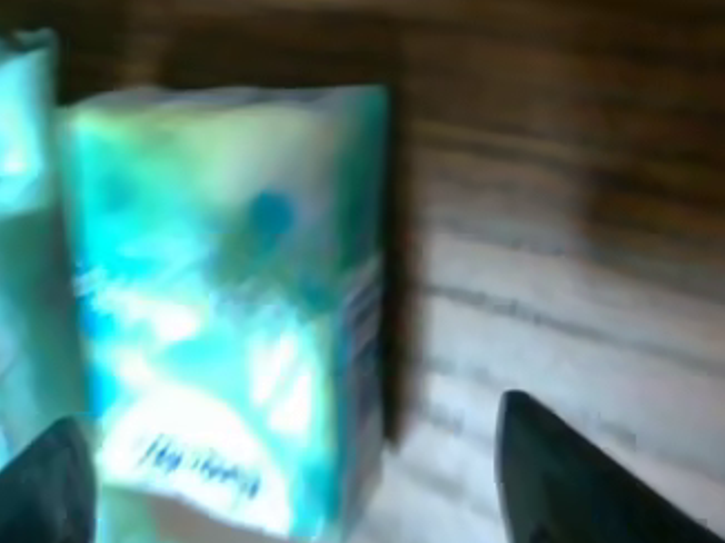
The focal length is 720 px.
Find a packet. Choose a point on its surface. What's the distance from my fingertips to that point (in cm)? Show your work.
Where the fingertips would meet: at (272, 468), depth ≈ 9.5 cm
Packet: at (227, 176), depth ≈ 10.8 cm
Ahead = object depth - fingertip depth = 10.8 - 9.5 = 1.3 cm
Right of the fingertips ≈ -0.7 cm
Down from the fingertips ≈ -3.9 cm
Straight-line distance = √(ahead² + right² + down²) = √(1.3² + (-0.7)² + (-3.9)²) = 4.2 cm
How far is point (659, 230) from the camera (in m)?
0.11
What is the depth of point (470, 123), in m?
0.12
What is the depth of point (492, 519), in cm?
13.4
